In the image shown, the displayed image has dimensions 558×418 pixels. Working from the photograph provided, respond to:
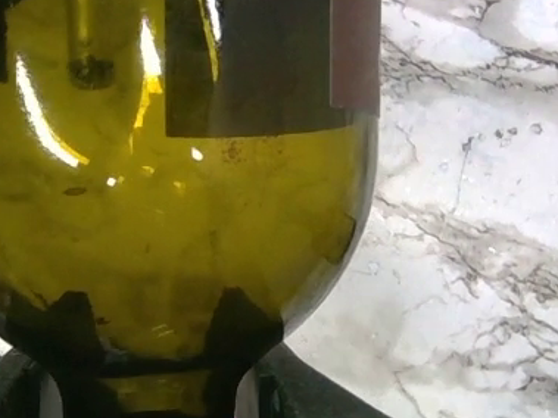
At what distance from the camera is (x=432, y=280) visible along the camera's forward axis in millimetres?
365

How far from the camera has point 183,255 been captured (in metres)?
0.079

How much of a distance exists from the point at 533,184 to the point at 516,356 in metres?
0.093

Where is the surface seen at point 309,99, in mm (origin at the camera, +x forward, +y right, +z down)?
(83, 4, -14)

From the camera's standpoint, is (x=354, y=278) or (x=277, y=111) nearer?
(x=277, y=111)

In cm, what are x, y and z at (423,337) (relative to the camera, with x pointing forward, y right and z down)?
(36.3, 7.8, 7.1)

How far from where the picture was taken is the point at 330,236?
0.301ft

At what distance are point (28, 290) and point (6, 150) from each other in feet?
0.060

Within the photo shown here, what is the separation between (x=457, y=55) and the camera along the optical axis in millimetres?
373

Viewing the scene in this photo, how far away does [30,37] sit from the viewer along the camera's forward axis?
7.3 cm

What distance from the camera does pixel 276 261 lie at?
0.086 m

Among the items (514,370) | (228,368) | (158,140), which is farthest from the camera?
(514,370)

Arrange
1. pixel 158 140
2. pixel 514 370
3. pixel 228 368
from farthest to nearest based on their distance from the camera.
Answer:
pixel 514 370 → pixel 228 368 → pixel 158 140

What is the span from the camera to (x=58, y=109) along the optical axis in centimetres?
7.4

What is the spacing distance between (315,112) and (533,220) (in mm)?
311

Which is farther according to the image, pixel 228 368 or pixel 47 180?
pixel 228 368

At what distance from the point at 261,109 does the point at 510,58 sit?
0.327 m

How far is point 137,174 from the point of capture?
0.246ft

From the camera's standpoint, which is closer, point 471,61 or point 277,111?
point 277,111

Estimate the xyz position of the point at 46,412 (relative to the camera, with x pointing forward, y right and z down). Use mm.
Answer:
(98, -38, 33)

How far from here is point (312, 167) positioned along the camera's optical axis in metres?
0.086

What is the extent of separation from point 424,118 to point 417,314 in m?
0.108

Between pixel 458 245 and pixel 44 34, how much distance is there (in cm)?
32.1
